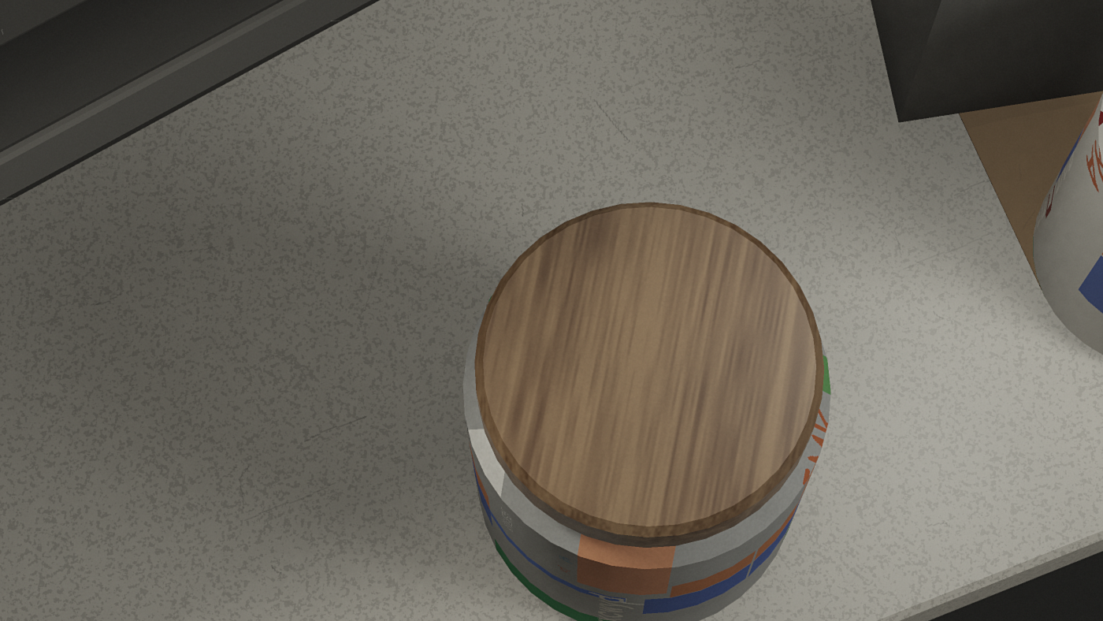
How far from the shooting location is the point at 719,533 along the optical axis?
1.681ft

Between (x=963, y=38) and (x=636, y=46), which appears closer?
(x=963, y=38)

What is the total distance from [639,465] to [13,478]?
0.656 feet

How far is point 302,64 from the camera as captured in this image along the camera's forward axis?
0.651m

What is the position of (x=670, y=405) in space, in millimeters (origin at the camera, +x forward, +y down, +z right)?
(505, 21, 27)

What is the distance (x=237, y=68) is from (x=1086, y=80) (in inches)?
11.24

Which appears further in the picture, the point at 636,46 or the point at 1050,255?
the point at 636,46

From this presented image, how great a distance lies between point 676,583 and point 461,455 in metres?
0.101

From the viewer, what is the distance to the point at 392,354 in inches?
24.54

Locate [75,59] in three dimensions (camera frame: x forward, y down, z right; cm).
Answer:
(52.1, -5.8, -11.0)

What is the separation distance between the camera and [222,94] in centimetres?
64.8

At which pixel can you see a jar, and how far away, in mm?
(644, 412), 505 mm

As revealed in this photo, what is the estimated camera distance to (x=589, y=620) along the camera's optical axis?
588 mm

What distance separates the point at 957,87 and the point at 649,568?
18.6 cm

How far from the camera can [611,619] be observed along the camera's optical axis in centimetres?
57.9

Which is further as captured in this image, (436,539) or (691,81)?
(691,81)

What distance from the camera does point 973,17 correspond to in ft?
1.907

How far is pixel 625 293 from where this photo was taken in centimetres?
51.3
